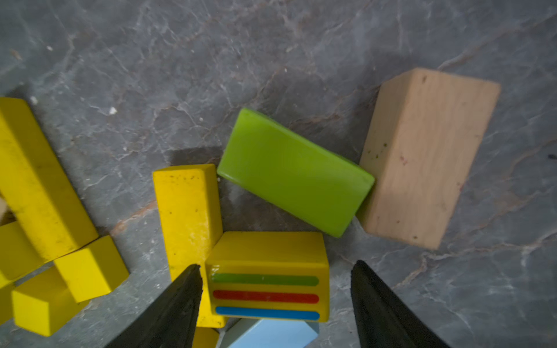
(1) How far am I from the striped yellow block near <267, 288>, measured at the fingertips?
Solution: My estimate: 0.010 m.
